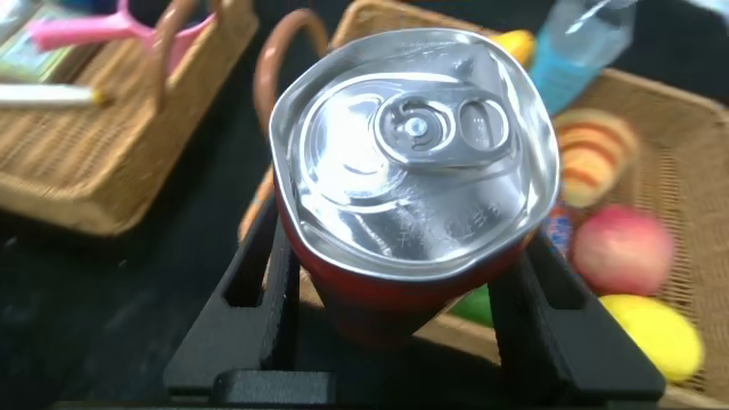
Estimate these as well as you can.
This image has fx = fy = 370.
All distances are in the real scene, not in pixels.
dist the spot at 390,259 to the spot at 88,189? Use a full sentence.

The spot at 390,259 and the spot at 88,189 are 26.3cm apart.

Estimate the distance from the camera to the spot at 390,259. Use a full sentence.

The depth of the spot at 390,259 is 7.9cm.

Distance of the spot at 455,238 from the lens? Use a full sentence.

The estimated depth of the spot at 455,238 from the camera is 8.0cm.

